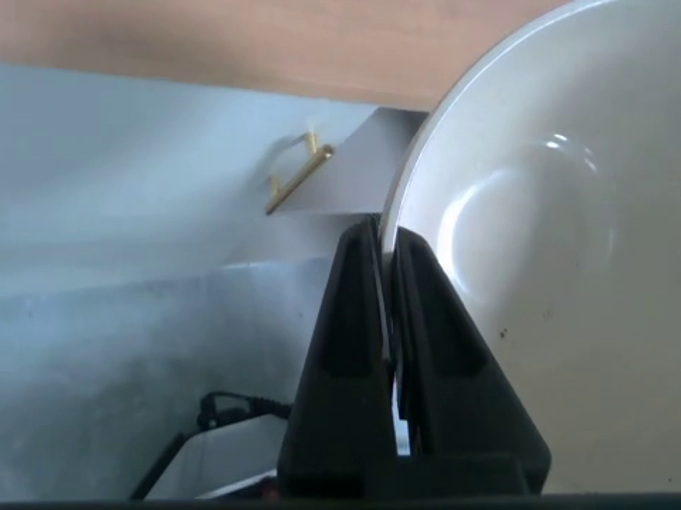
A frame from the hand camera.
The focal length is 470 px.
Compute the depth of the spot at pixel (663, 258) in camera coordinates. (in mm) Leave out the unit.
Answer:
155
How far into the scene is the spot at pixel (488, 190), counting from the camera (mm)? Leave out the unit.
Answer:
154
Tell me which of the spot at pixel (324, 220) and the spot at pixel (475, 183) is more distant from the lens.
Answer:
spot at pixel (324, 220)
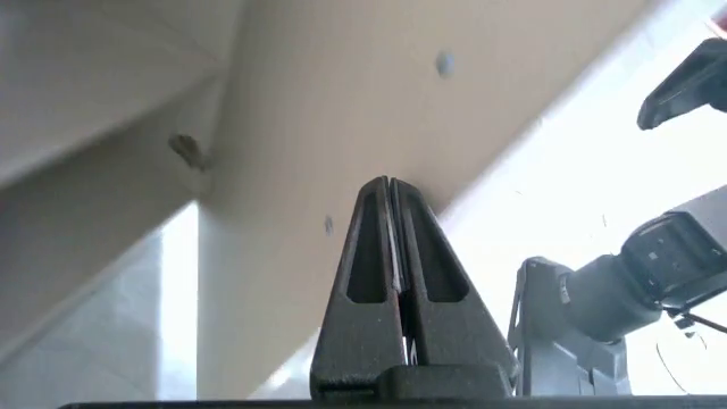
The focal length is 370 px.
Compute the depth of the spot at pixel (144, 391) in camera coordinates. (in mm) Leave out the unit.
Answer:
573
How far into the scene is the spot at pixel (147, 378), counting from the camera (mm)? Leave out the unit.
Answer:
583
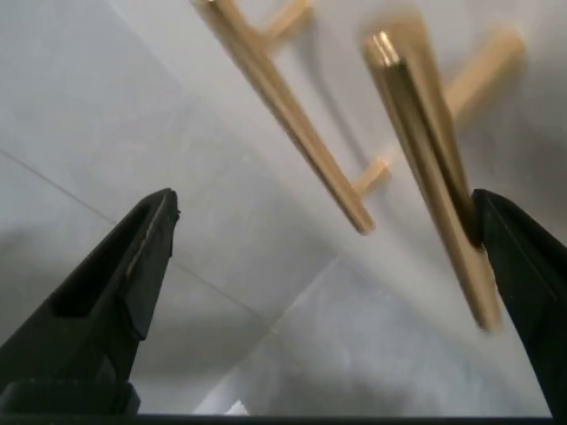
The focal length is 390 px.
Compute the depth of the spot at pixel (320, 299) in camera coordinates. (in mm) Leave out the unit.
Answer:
862
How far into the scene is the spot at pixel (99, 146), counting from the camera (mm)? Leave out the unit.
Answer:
485
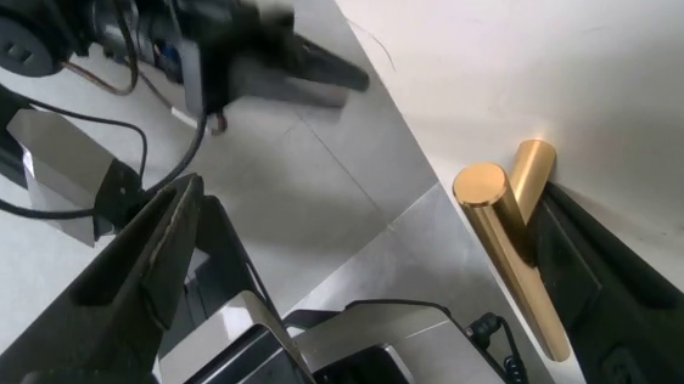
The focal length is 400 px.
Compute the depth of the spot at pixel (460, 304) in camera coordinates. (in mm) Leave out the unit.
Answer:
798
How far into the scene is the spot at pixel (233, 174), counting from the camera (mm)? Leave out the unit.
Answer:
671
